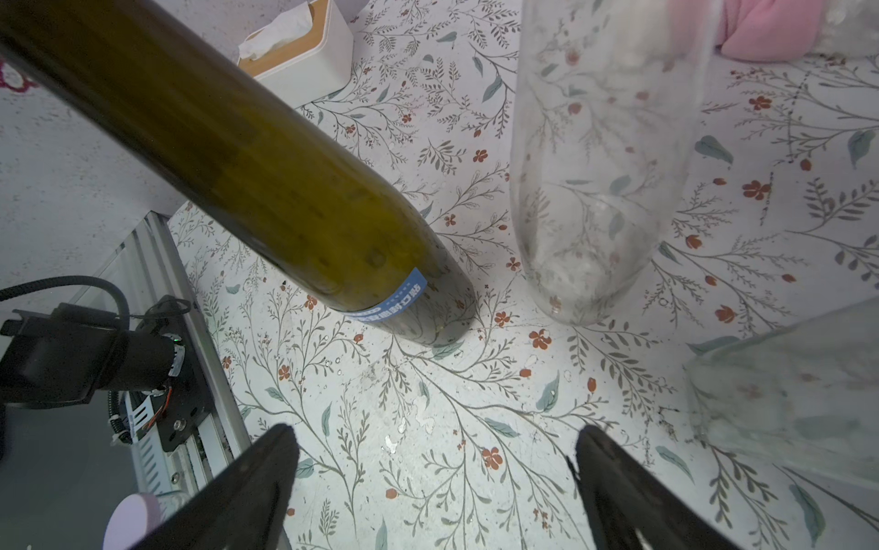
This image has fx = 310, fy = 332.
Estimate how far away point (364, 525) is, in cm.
26.1
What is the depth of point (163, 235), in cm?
52.0
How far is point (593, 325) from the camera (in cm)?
25.2
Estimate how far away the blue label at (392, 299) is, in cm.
17.9
